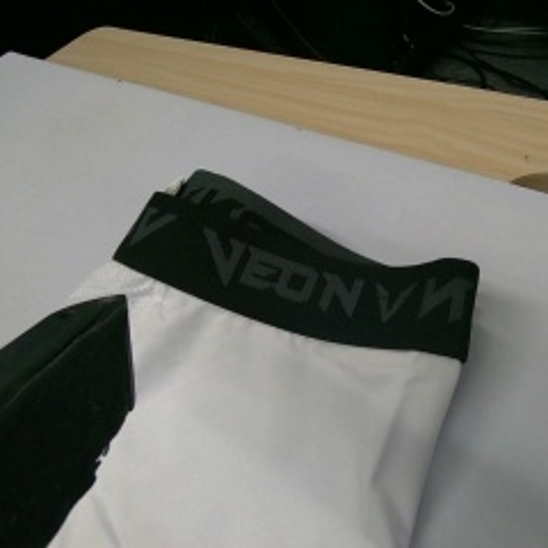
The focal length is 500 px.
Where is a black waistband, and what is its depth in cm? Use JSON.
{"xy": [343, 302], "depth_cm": 18.8}
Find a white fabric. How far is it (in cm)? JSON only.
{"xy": [275, 439], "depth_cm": 18.3}
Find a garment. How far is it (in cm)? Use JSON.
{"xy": [302, 341], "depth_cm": 19.5}
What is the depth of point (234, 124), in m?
0.329
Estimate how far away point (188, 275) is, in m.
0.201
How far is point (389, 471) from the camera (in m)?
0.165
